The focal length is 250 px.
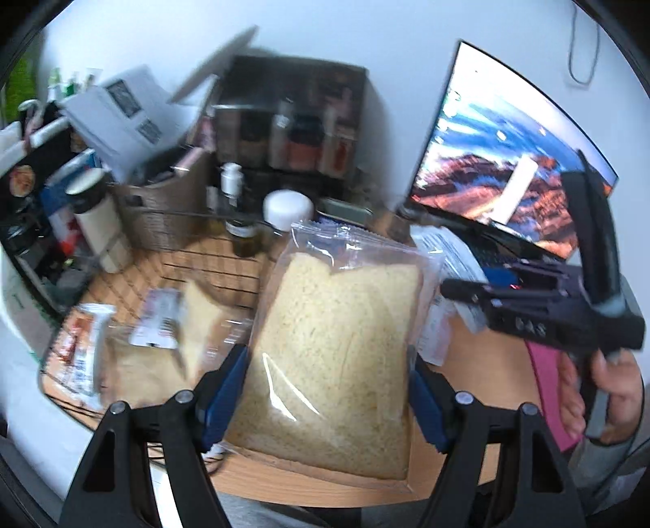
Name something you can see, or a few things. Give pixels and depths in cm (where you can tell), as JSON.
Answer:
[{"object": "black wire basket", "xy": [211, 260]}, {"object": "light wooden desk", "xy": [479, 353], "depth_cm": 34.8}]

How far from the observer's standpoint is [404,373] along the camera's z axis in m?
0.101

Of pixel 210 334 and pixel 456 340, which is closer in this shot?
pixel 210 334

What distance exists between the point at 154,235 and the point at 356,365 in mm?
401

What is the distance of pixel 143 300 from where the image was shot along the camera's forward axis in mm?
313

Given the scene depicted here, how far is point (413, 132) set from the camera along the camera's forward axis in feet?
1.469

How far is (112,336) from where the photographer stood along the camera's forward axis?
19.5cm

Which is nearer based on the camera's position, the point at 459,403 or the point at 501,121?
the point at 459,403

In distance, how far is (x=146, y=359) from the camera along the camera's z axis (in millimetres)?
202

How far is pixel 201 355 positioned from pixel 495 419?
0.714 feet

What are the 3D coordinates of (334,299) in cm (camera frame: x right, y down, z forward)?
(0.6, 1.1, 11.5)

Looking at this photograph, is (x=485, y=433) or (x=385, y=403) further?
(x=385, y=403)

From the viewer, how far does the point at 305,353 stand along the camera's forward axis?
105 mm

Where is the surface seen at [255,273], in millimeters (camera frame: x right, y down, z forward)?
(-106, -5, 390)

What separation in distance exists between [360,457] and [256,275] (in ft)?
1.099

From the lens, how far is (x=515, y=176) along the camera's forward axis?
0.333m

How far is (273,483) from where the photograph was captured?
19.5 cm

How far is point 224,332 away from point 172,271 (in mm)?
246
